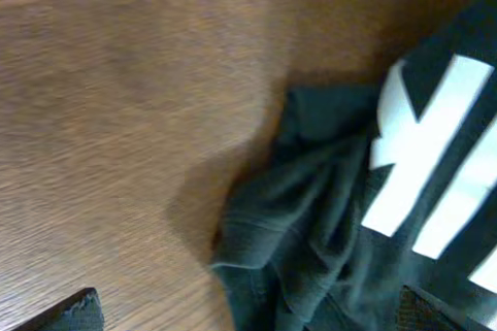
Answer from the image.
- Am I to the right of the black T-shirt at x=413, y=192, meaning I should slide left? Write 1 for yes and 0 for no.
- 0
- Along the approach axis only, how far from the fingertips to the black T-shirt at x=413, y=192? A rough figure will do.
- 6 cm.
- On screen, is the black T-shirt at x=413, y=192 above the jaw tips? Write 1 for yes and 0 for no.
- 1.
